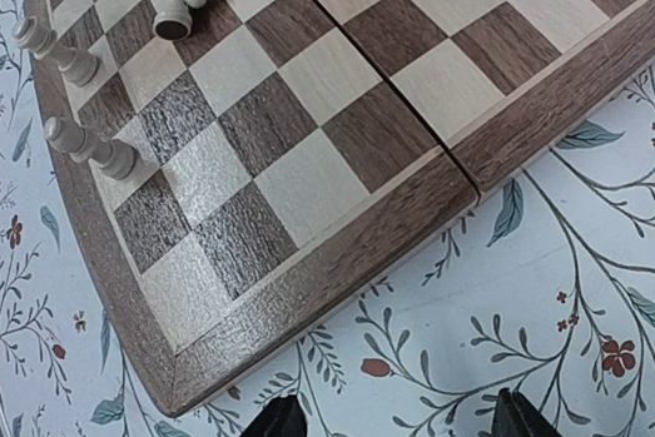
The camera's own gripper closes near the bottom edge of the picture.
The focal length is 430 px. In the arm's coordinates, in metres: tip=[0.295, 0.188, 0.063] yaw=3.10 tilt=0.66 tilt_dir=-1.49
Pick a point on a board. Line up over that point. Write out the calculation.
Board: pixel (331, 115)
Spot straight below the gripper: (409, 372)
Offset right in the image ≈ -0.023 m
Offset up in the image ≈ 0.091 m
Image right, in the arm's axes = (cos(yaw), sin(yaw)) = (cos(3.10), sin(3.10)) = (-0.999, 0.042)
Image up, in the arm's axes = (-sin(yaw), cos(yaw)) = (-0.042, -0.999)
Move = offset right · image right + offset up · image up = -0.023 · (-0.999, 0.042) + 0.091 · (-0.042, -0.999) = (0.019, -0.092) m
New position = tip + move = (0.295, 0.188) + (0.019, -0.092) = (0.314, 0.096) m
Length of the move = √(0.019² + (-0.092)²) = 0.094 m
Lined up before the move (within 0.02 m)? 0.094 ≥ 0.02, so no
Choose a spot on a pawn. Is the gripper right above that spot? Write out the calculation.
Pawn: pixel (69, 138)
Spot straight below the gripper: (409, 372)
Offset right in the image ≈ -0.112 m
Offset up in the image ≈ 0.079 m
Image right, in the arm's axes = (cos(yaw), sin(yaw)) = (cos(3.10), sin(3.10)) = (-0.999, 0.042)
Image up, in the arm's axes = (-sin(yaw), cos(yaw)) = (-0.042, -0.999)
Move = offset right · image right + offset up · image up = -0.112 · (-0.999, 0.042) + 0.079 · (-0.042, -0.999) = (0.109, -0.084) m
New position = tip + move = (0.295, 0.188) + (0.109, -0.084) = (0.404, 0.104) m
Length of the move = √(0.109² + (-0.084)²) = 0.138 m
Lined up (within 0.02 m)? 0.138 ≥ 0.02, so no
